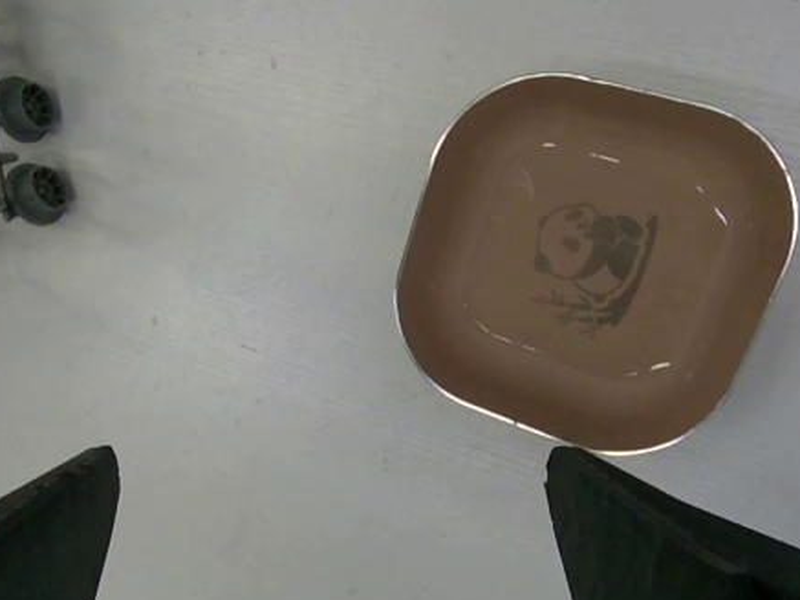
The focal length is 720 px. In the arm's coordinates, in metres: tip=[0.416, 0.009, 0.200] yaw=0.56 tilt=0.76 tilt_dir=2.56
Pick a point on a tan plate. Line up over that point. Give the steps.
Tan plate: at (605, 233)
Going straight down, the gripper lands at: (496, 334)
Error right in the image ≈ 0.046 m
Error up in the image ≈ 0.048 m
Image right, in the arm's axes = (cos(yaw), sin(yaw)) = (cos(0.56), sin(0.56)) = (0.847, 0.531)
Image up, in the arm's axes = (-sin(yaw), cos(yaw)) = (-0.531, 0.847)
Move = error right × image right + error up × image up = 0.046 × (0.847, 0.531) + 0.048 × (-0.531, 0.847) = (0.013, 0.065) m
New position = tip + move = (0.416, 0.009) + (0.013, 0.065) = (0.429, 0.074) m
Length of the move = √(0.013² + 0.065²) = 0.066 m
Lined up already (within 0.02 m)? 0.066 ≥ 0.02, so no
